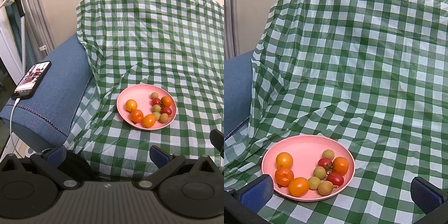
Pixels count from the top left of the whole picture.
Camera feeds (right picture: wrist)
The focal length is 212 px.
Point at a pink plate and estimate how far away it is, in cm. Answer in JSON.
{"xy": [302, 145], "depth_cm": 50.6}
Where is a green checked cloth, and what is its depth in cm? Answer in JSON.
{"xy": [429, 79], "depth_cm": 65.8}
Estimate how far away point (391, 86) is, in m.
0.675
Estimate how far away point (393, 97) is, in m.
0.673
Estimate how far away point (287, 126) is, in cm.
58.6
